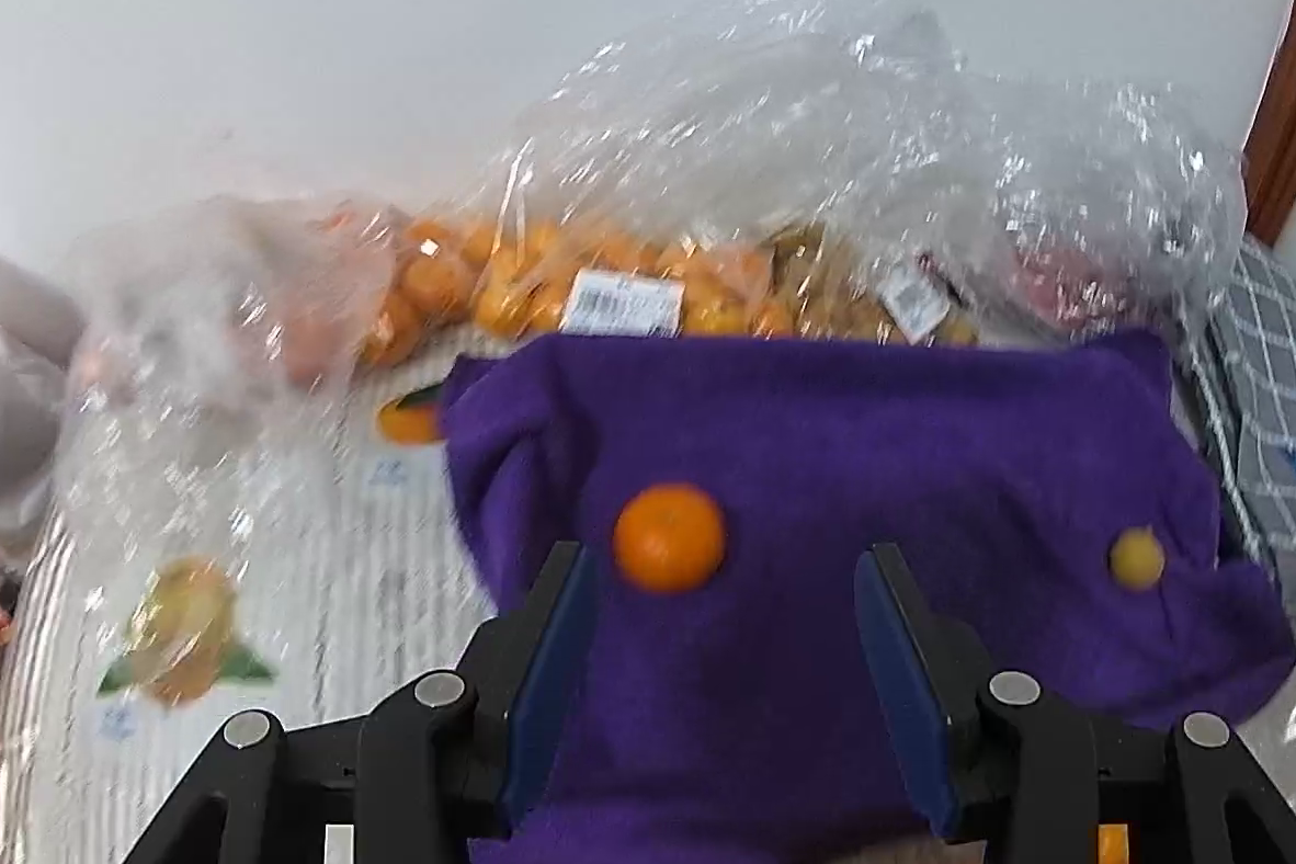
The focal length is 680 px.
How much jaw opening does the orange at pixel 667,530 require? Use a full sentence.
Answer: The true width of the orange at pixel 667,530 is 4.1 centimetres.
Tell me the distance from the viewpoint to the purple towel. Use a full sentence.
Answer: The distance between the lens and the purple towel is 20.5 centimetres.
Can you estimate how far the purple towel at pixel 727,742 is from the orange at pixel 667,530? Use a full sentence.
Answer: The real-world distance between the orange at pixel 667,530 and the purple towel at pixel 727,742 is approximately 7.8 centimetres.
